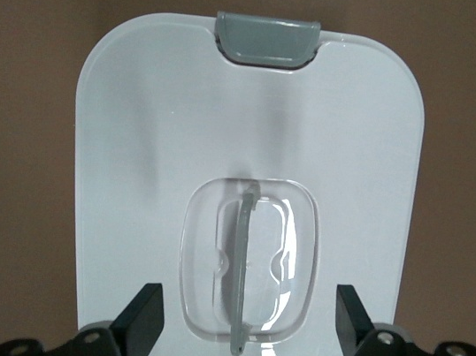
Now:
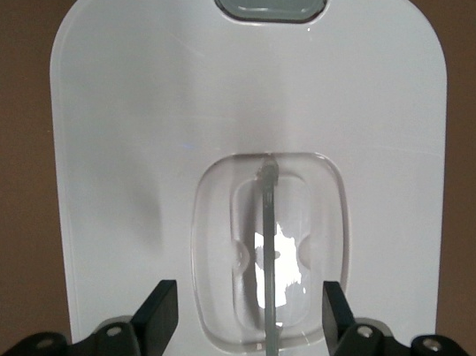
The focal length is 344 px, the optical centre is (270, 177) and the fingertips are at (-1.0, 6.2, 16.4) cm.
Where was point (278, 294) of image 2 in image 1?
[250, 297]
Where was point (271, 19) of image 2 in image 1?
[265, 65]
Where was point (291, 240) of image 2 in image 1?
[265, 254]
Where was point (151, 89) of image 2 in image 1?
[159, 116]
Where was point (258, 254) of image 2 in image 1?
[236, 263]
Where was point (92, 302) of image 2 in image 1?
[96, 289]
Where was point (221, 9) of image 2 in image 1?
[222, 53]
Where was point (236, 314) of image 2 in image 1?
[214, 310]
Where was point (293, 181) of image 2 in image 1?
[273, 204]
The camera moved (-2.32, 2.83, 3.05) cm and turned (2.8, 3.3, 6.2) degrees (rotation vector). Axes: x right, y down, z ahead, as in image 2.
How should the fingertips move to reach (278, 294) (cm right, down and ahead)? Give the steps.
In image 1: (250, 297)
Lens distortion: small
With the camera's turn undone = (250, 297) rotated by (-2.8, -3.3, -6.2) degrees = (244, 319)
Disparity in x = 244 - 278 = -34 px
Pixels from centre = 244 - 270 = -26 px
Depth = (focal length · move right - pixels from centre · move ahead) / disparity = (344 · (-2.32) - (-26) · 3.05) / (-34) = (-798.08 - (-79.3)) / (-34) = -718.78 / (-34) = 21.1 cm
Right of the camera = (x - centre x) · depth / focal length = (278 - 270) · 21.1 / 344 = 0.5 cm
Down from the camera = (y - centre y) · depth / focal length = (294 - 177) · 21.1 / 344 = 7.2 cm
From the fingertips = (right, down, depth) - fingertips = (0.5, 7.2, 21.1) - (-1.0, 6.2, 16.4) = (1.5, 1.0, 4.7) cm
If I closed now, would that point be between the fingertips? no
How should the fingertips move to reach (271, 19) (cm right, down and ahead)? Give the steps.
In image 1: (265, 65)
Lens distortion: small
With the camera's turn undone = (265, 65) rotated by (-2.8, -3.3, -6.2) degrees = (234, 85)
Disparity in y = 85 - 19 = 66 px
Pixels from centre = 85 - 177 = -92 px
Depth = (focal length · move down - pixels from centre · move ahead) / disparity = (344 · 2.83 - (-92) · 3.05) / 66 = (973.52 - (-280.6)) / 66 = 1254.12 / 66 = 19.0 cm
Right of the camera = (x - centre x) · depth / focal length = (271 - 270) · 19.0 / 344 = 0.1 cm
Down from the camera = (y - centre y) · depth / focal length = (19 - 177) · 19.0 / 344 = -8.7 cm
From the fingertips = (right, down, depth) - fingertips = (0.1, -8.7, 19.0) - (-1.0, 6.2, 16.4) = (1.1, -14.9, 2.6) cm
If I closed now, would that point be between the fingertips? no
